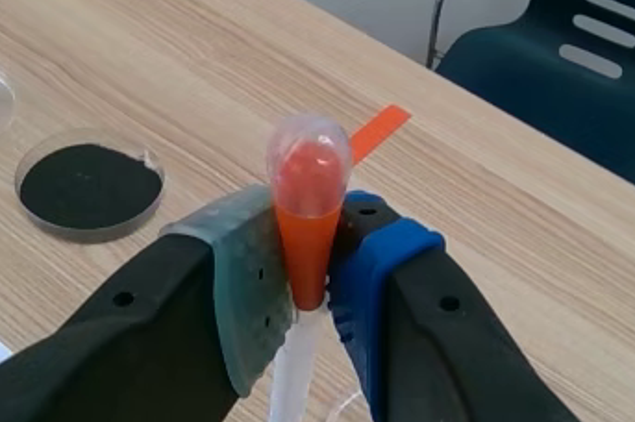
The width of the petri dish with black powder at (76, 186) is 3.5 in.
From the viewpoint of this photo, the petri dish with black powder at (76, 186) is 17.7 in away.
